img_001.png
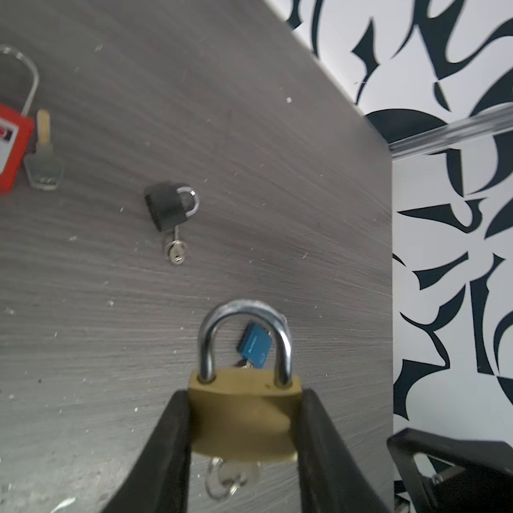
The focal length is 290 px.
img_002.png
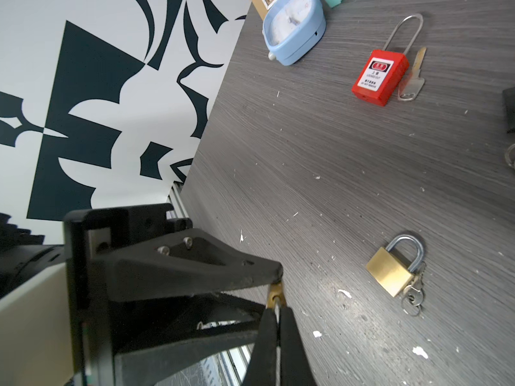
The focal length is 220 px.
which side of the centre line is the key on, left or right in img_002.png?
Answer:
right
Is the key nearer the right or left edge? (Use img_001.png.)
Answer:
left
